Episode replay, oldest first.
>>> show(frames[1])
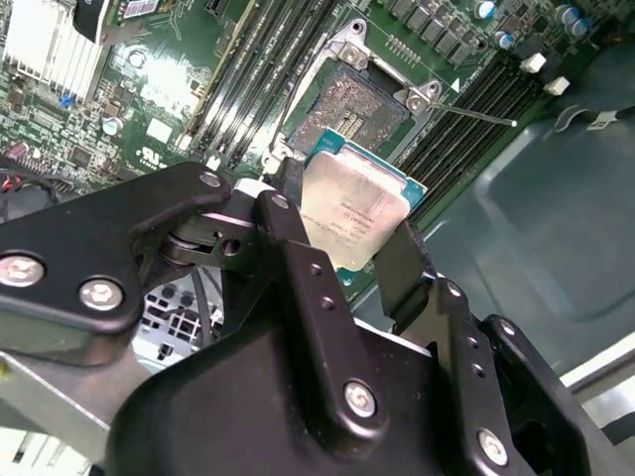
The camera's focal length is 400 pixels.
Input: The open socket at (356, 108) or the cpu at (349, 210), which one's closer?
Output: cpu
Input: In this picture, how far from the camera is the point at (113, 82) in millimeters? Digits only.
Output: 227
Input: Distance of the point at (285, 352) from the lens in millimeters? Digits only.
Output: 72
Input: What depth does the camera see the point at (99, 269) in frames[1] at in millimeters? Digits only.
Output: 65
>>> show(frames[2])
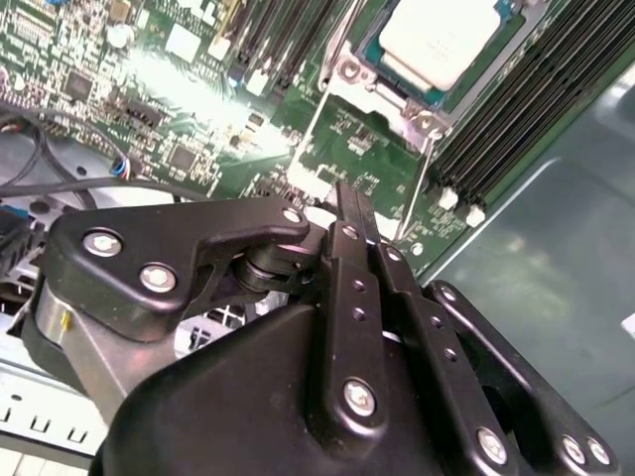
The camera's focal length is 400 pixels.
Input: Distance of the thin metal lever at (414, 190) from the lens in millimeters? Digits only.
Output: 224
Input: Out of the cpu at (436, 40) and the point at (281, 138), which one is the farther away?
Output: point at (281, 138)
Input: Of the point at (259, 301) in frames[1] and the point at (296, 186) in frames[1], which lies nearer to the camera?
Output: point at (259, 301) in frames[1]
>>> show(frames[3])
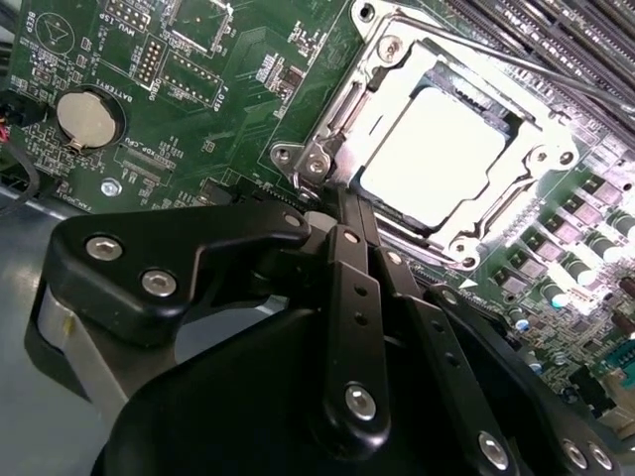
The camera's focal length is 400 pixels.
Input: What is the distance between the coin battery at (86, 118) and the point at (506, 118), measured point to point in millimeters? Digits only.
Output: 149
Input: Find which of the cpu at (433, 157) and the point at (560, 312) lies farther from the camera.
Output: point at (560, 312)
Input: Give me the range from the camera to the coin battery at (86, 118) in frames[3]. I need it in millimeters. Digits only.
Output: 136
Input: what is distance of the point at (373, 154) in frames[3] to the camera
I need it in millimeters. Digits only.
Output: 142
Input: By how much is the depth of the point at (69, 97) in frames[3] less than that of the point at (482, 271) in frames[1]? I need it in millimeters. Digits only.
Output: 84
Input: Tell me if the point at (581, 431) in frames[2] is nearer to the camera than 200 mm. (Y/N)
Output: Y.
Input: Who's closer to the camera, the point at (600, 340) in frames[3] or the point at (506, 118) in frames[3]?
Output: point at (506, 118) in frames[3]
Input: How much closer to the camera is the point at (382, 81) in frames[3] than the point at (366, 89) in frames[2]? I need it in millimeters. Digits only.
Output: 57
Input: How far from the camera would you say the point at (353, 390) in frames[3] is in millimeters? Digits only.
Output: 64
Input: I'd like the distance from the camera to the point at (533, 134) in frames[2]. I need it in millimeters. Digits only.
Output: 205
